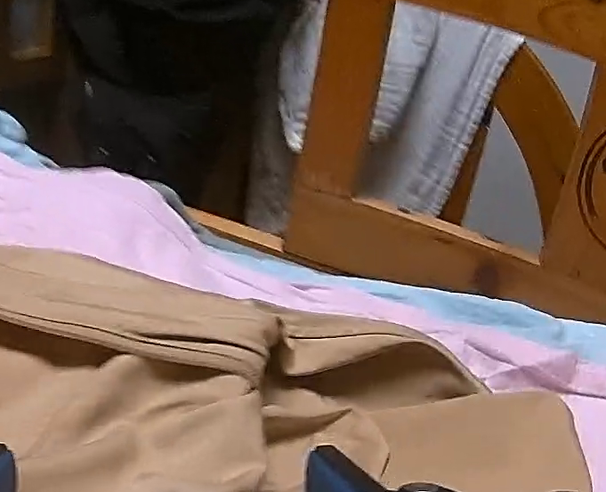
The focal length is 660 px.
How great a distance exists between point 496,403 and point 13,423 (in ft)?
0.69

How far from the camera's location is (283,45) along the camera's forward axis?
2.666 feet

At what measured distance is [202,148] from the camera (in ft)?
2.64

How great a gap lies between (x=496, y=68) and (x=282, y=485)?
688mm

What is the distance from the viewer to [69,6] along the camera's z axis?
0.81 metres

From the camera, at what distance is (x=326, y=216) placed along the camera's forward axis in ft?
1.61

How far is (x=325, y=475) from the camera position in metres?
0.12

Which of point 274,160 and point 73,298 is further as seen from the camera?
point 274,160

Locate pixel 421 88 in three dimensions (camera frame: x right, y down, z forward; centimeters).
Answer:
(15.6, -20.1, 83.1)

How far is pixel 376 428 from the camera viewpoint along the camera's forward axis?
0.911ft

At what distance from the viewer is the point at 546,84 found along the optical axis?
2.597ft

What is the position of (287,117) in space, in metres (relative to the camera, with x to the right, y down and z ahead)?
(-0.016, -0.164, 0.843)

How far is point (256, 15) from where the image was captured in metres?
0.74

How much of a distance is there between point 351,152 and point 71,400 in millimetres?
305

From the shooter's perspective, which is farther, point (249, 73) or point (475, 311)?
point (249, 73)

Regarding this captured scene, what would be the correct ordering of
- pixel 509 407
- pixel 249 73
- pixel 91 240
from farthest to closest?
1. pixel 249 73
2. pixel 91 240
3. pixel 509 407

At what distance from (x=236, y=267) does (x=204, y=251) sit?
0.077 ft

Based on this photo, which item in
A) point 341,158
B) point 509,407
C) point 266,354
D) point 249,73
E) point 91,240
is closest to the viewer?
point 266,354

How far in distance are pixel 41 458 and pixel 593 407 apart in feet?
0.99

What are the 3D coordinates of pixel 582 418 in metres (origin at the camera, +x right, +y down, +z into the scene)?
(0.162, 0.092, 0.345)

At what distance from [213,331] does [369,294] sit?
171 millimetres

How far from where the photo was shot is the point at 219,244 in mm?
469
